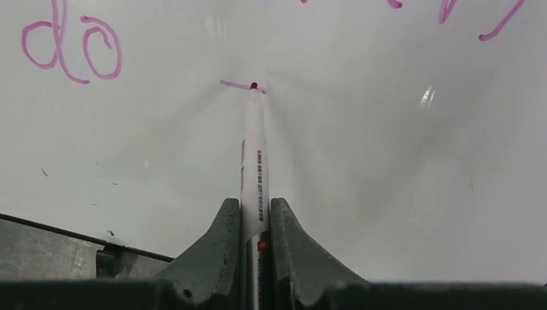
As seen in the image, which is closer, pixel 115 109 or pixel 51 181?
pixel 115 109

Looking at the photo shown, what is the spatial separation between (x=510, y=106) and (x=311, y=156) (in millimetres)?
99

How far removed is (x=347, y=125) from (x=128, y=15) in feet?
0.390

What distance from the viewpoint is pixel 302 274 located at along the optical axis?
0.080 meters

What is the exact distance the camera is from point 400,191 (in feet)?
0.761

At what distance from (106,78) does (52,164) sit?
3.29 inches

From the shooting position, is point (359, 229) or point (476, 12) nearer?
point (476, 12)

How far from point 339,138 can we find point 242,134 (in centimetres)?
5.2

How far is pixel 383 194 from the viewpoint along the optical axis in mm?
235

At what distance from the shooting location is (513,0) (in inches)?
6.55

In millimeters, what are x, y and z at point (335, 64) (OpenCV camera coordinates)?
(29, -42, 191)

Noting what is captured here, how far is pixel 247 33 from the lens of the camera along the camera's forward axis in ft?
0.612

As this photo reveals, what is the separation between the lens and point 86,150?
24.3cm

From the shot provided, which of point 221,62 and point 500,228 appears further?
point 500,228

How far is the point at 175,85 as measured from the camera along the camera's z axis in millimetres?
207

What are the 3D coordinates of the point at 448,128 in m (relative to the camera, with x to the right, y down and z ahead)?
(0.087, -0.013, 0.204)

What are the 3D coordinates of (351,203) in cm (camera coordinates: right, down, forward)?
(4.6, 2.9, 24.2)

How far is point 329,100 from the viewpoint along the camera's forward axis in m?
0.202

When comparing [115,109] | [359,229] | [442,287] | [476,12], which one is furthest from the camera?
[359,229]

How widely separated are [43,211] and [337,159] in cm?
21.0

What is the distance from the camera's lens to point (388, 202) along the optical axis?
9.38 inches

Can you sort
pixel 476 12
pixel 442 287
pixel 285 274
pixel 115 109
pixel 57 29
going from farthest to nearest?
pixel 115 109 → pixel 57 29 → pixel 476 12 → pixel 285 274 → pixel 442 287

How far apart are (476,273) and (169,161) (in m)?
0.210
